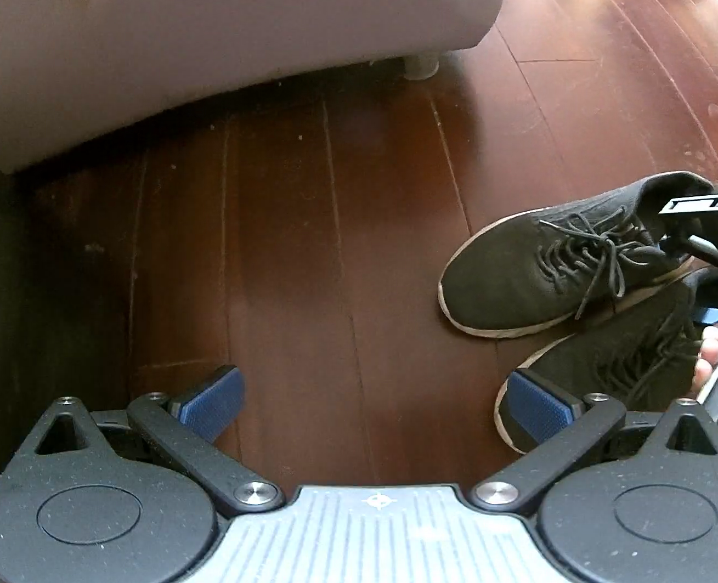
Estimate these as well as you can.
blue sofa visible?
no

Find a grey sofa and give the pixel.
column 214, row 8

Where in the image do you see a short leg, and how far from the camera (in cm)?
column 420, row 66, 37.7 centimeters

